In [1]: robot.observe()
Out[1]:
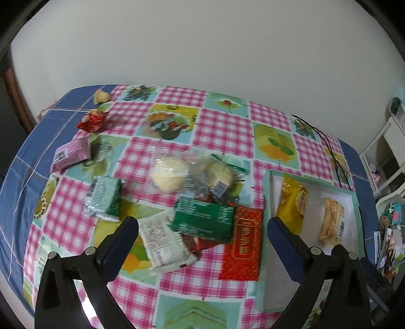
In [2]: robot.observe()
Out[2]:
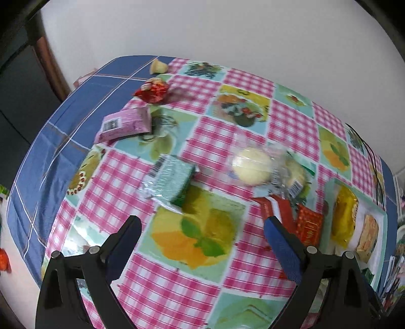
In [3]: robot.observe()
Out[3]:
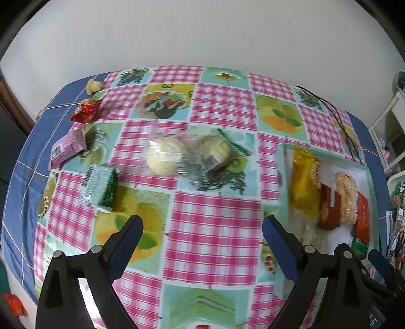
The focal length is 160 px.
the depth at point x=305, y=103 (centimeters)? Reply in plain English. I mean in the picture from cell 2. Point x=305, y=103 appears at a camera distance of 31.4 cm.
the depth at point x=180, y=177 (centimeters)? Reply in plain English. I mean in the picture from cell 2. In camera coordinates, point x=180, y=177 has a depth of 19.5 cm.
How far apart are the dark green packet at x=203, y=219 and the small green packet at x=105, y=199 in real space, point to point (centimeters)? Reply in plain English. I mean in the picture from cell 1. As the crow flies, the dark green packet at x=203, y=219 to the small green packet at x=105, y=199 is 14.4 cm.
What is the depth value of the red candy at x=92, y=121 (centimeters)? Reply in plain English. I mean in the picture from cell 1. The camera's distance to the red candy at x=92, y=121 comes out to 25.9 cm.
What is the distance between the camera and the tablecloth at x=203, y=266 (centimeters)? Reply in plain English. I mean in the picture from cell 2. The distance between the lens and the tablecloth at x=203, y=266 is 17.4 cm.
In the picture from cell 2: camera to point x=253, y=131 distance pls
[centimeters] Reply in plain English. Point x=253, y=131 is at a depth of 26.3 cm.
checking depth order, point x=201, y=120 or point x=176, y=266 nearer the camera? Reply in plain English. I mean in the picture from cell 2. Between point x=201, y=120 and point x=176, y=266, the one more in the foreground is point x=176, y=266.
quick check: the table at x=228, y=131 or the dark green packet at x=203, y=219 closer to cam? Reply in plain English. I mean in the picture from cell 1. From the camera's viewpoint, the closer of the table at x=228, y=131 and the dark green packet at x=203, y=219 is the dark green packet.
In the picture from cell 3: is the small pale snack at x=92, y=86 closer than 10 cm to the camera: no
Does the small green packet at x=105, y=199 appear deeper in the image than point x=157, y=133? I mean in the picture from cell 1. no
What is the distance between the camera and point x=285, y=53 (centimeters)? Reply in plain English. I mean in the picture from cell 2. The camera sees point x=285, y=53 at a depth of 26.3 cm.
